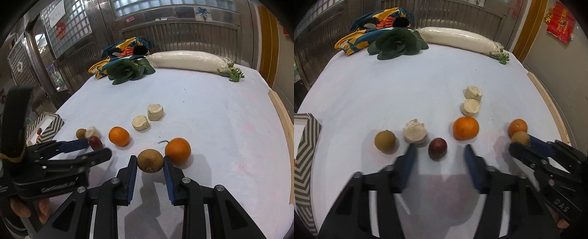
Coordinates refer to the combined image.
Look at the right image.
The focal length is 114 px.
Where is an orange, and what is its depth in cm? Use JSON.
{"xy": [466, 128], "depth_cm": 12.2}
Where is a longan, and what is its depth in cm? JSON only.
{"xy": [520, 138], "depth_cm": 11.1}
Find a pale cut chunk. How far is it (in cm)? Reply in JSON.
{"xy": [415, 132], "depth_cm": 12.0}
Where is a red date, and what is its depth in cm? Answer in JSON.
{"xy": [437, 149], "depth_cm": 10.7}
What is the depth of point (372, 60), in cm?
23.0
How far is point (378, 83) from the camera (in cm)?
18.2
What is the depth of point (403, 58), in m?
0.241
